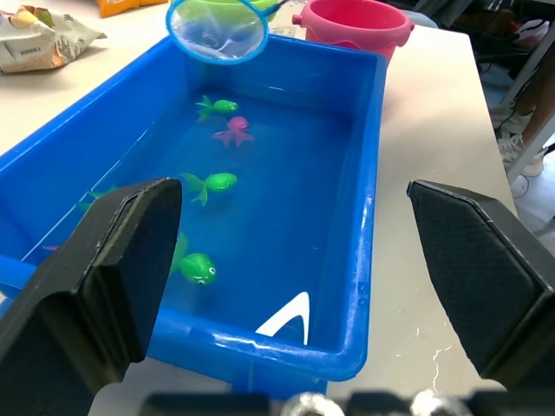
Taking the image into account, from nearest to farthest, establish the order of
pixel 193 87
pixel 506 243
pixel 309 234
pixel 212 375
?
pixel 506 243, pixel 212 375, pixel 309 234, pixel 193 87

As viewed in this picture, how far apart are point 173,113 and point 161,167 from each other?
0.064 m

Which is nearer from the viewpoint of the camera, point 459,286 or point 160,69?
point 459,286

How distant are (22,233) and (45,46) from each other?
28.6cm

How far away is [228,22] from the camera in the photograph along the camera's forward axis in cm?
25.1

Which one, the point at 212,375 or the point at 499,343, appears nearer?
the point at 499,343

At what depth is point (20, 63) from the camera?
1.213 ft

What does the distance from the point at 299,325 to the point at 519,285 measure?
140 mm

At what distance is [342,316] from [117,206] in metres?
0.099

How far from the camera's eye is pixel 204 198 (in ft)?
0.807

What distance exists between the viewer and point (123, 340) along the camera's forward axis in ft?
0.214

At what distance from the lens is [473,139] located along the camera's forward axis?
0.379 meters

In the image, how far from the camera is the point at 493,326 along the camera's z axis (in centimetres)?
6.5

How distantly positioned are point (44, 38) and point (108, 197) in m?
0.396

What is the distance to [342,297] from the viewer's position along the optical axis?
0.148 metres

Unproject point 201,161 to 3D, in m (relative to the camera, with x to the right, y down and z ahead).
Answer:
(-0.060, -0.037, 0.276)

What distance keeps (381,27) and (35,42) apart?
38.8 cm

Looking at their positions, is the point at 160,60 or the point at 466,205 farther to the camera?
the point at 160,60

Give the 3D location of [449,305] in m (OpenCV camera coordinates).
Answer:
(0.041, 0.023, 0.079)

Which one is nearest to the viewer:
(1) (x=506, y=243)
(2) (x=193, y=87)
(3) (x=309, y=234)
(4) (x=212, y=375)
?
(1) (x=506, y=243)

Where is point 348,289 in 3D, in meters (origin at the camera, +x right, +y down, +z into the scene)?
(0.031, 0.035, 0.144)

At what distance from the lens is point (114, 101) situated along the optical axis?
0.758 ft

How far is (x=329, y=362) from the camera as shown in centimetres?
11.8
